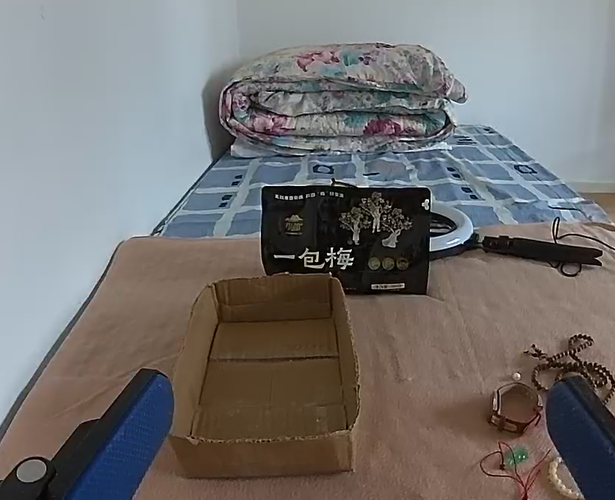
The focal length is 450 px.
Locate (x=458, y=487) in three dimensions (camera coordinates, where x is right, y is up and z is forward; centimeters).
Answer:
(12.8, -20.9, 34.2)

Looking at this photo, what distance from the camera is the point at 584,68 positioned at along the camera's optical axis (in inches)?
62.79

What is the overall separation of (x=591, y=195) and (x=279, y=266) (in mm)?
1834

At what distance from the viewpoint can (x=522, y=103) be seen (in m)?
1.703

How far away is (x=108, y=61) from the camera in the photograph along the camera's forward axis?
0.705m

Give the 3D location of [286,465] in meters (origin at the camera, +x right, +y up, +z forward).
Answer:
(-0.021, -0.184, 0.358)

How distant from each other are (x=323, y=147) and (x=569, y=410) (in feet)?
4.302

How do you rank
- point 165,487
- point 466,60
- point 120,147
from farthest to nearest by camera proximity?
point 466,60, point 120,147, point 165,487

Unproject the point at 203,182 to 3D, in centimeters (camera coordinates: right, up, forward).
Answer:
(-28.4, 18.1, 120.5)

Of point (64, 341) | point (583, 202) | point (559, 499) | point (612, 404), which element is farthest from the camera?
point (583, 202)

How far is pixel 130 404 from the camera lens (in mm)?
97

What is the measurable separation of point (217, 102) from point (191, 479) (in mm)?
1262

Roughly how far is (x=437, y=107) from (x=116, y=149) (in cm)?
93.8

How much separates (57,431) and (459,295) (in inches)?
21.60

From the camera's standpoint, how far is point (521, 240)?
2.294ft

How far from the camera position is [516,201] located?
95.3cm

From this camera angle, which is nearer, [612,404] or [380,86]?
[612,404]

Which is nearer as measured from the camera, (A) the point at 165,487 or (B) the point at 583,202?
(A) the point at 165,487

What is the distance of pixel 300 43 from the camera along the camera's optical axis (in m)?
1.656

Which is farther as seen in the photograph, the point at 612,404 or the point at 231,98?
the point at 231,98

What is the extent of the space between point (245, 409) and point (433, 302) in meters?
0.303

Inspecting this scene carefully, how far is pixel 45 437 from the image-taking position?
1.329 feet

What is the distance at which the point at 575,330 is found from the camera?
0.512 meters
